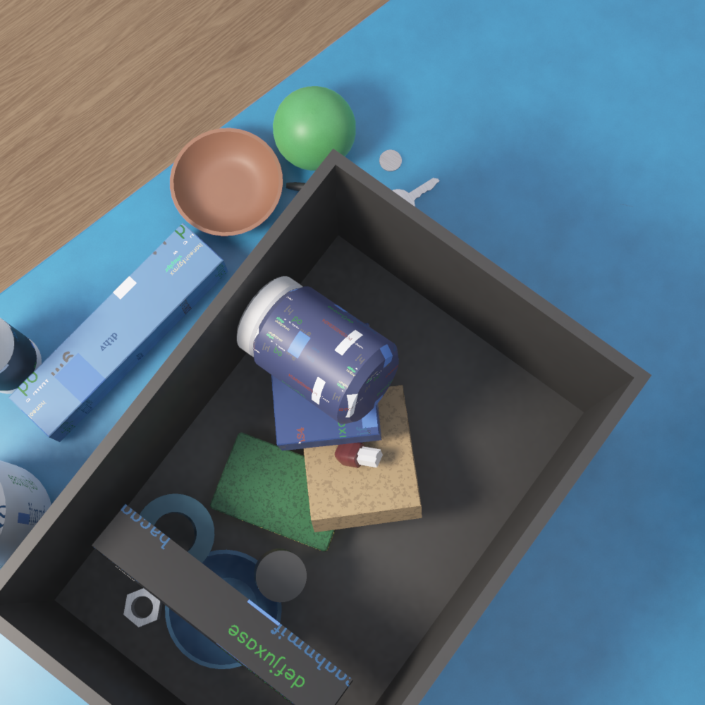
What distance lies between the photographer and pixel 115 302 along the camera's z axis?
35.62 inches

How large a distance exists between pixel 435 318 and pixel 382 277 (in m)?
0.054

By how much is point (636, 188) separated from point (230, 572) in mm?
452

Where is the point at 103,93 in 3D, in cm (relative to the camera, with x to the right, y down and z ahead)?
(-36.5, -38.0, 170.9)

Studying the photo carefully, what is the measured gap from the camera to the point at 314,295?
80.1 cm

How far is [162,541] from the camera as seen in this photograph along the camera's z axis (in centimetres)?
79.1

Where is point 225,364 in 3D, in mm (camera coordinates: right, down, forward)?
(-97, 9, 891)

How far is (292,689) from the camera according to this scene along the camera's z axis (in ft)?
2.509

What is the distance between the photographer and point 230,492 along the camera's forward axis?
884mm

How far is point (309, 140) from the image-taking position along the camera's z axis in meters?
0.905

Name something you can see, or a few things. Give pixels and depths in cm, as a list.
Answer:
- box (364, 484): 85.4 cm
- coin (390, 160): 96.3 cm

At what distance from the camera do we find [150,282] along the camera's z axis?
90.8cm

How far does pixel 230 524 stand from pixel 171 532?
0.046m

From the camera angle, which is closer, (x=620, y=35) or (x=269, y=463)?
(x=269, y=463)

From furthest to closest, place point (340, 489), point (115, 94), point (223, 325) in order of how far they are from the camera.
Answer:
point (115, 94) > point (340, 489) > point (223, 325)

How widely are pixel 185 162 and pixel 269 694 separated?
424mm

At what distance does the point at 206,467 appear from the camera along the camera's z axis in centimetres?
91.4

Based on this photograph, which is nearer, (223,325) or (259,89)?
(223,325)
